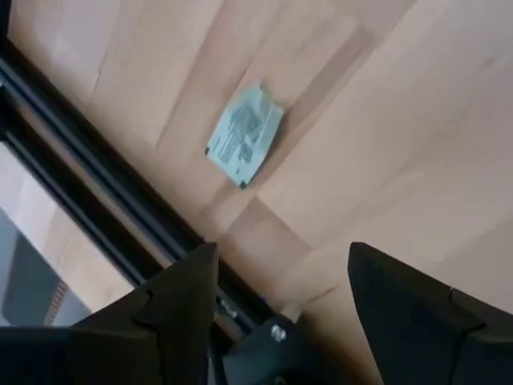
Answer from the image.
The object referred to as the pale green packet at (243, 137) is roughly 5.3 cm long.
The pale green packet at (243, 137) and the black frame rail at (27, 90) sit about 17.5 cm from each other.
